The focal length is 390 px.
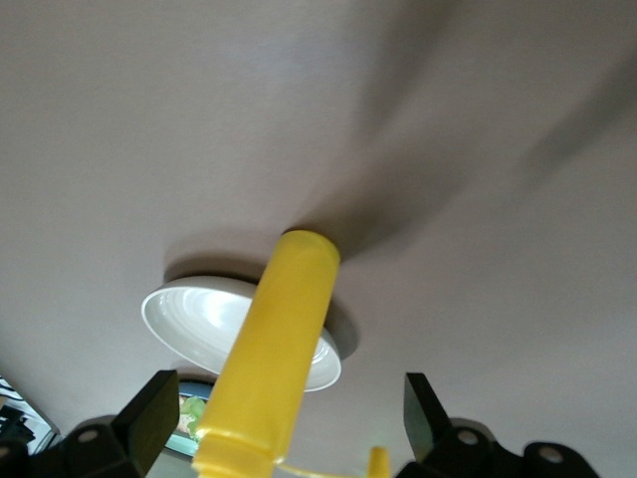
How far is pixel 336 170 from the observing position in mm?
218

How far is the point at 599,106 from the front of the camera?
0.16 m

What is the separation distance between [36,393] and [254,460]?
1.07 metres

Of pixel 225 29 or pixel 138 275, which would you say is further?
pixel 138 275

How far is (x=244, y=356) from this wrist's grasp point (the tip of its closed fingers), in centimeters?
5.1

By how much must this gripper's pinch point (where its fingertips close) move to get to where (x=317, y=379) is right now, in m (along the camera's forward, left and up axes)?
(0.234, -0.007, -0.084)

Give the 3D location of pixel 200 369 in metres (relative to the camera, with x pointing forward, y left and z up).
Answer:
(0.526, 0.165, -0.177)

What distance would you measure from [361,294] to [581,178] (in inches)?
6.56

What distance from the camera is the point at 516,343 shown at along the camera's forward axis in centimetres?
30.3

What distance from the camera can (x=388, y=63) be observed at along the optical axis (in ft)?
0.55

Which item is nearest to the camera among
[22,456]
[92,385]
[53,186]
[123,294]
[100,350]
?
[22,456]

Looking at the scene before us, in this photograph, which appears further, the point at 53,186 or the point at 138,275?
the point at 138,275

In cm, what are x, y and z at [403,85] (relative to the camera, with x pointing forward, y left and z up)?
(17.2, -3.7, 7.0)

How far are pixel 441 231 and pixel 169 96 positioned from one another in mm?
173

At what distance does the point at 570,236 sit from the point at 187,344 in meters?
0.37

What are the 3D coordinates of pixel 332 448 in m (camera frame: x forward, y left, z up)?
(0.674, -0.021, -0.366)

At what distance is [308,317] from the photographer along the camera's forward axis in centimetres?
22.5

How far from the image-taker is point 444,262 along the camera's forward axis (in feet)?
0.83

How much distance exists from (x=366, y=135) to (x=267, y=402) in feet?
0.47

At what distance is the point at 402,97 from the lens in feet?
0.58

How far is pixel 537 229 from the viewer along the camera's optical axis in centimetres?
21.5

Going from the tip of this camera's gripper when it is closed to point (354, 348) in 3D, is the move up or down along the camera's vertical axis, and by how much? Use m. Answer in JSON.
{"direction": "down", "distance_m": 0.043}

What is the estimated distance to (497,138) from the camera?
18.1 cm

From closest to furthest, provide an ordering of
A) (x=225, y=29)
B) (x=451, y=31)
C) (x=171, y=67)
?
(x=451, y=31)
(x=225, y=29)
(x=171, y=67)

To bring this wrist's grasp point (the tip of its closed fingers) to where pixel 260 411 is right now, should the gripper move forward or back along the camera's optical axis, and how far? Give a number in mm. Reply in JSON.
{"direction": "forward", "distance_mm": 20}

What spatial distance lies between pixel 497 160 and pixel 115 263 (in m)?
0.33

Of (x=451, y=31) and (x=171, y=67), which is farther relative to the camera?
(x=171, y=67)
